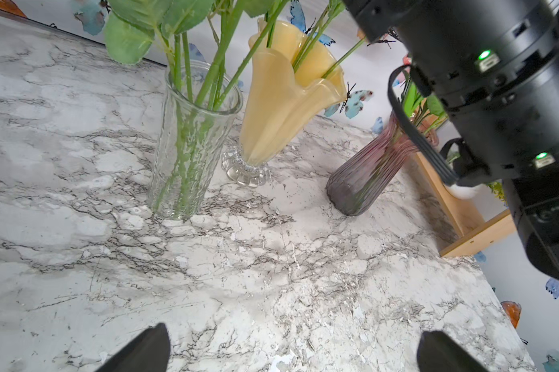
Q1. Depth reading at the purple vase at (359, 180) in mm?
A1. 494

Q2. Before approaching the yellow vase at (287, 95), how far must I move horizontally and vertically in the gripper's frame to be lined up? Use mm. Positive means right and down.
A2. -6, -36

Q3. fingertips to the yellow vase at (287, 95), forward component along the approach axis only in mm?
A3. 276

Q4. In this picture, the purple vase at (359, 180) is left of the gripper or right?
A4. right

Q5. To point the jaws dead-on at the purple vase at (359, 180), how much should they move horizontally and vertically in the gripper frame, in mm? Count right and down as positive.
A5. 123, 122

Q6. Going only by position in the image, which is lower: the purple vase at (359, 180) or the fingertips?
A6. the fingertips

